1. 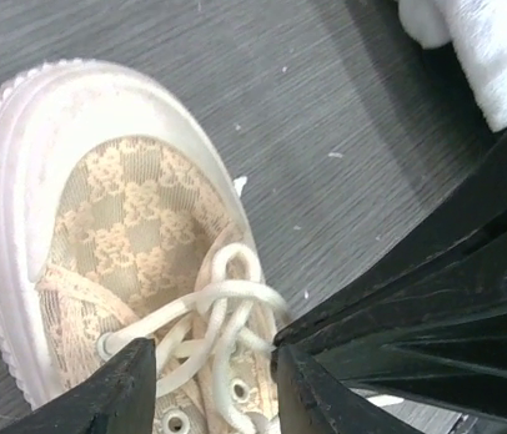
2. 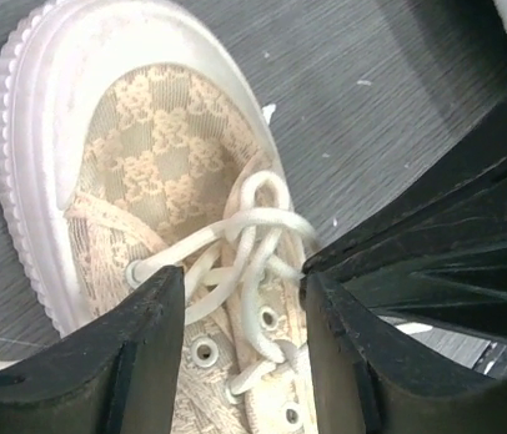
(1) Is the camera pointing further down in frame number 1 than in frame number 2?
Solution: no
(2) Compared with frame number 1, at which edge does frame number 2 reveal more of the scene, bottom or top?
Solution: bottom
